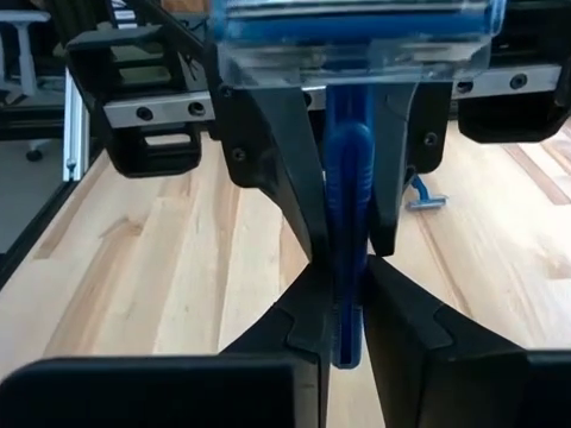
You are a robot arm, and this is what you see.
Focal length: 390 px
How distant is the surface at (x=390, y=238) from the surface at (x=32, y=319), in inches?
12.7 in
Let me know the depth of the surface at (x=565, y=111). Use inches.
The surface at (x=565, y=111) sits about 5.5 in away.
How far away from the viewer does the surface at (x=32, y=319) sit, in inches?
Its depth is about 12.2 in.
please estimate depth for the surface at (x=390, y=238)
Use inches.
Approximately 3.4 in.
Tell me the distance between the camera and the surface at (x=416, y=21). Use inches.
Depth: 2.4 in.
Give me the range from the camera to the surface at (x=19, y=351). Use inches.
Estimated at 11.4 in.
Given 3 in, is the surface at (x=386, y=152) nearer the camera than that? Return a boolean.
False
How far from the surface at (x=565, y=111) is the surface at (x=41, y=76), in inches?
Straight line: 86.0 in.
